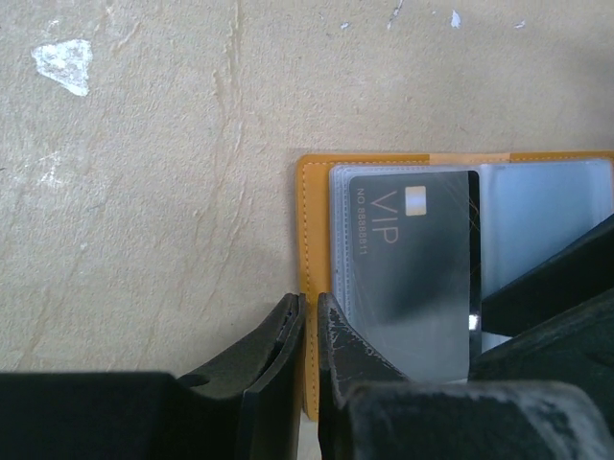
the spot at (575, 136) vs the spot at (384, 223), which is further away -> spot at (575, 136)
Compute the depth of the spot at (397, 303) in camera coordinates. Answer in cm. Just the number. -> 15.6
Estimate the camera's range to the spot at (171, 321). Answer in cm. Just the number. -> 14.6
camera distance: the spot at (343, 327) less than the spot at (91, 189)? Return a boolean. -> True
From this vantage point, how far off is the spot at (402, 125), in cm? Just the number. -> 17.0
